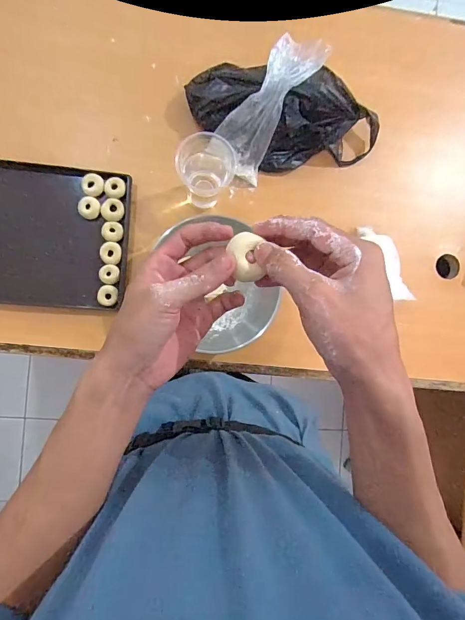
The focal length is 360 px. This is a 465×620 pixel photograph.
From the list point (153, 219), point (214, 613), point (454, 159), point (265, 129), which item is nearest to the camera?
point (214, 613)

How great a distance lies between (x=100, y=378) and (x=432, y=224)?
0.732 m

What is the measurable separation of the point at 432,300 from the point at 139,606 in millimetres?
734

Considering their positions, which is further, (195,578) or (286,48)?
(286,48)

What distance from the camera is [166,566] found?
22.2 centimetres

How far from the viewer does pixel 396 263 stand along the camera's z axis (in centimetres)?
66.8

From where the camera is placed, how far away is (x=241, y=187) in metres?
0.679

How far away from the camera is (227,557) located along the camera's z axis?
0.224 metres

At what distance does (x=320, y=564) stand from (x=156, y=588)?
98mm

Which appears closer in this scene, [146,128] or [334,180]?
[146,128]

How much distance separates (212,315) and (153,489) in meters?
0.155

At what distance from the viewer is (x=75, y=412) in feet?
0.926

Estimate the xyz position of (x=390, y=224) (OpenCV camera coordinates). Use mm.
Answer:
(338, -183, 775)

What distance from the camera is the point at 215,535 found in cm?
24.2

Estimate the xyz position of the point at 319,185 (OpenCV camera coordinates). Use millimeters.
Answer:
(186, -266, 779)

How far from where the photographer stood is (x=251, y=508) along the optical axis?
26.4cm

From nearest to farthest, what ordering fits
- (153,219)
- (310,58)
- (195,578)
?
(195,578), (310,58), (153,219)

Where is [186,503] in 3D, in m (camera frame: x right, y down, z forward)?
(-0.035, 0.148, 0.278)

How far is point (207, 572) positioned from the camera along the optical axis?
0.214 meters

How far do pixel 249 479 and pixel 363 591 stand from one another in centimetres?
11.2

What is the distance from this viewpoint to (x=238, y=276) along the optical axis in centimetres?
28.1

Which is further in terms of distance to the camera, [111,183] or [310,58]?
[111,183]

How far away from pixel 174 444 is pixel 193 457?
40 mm
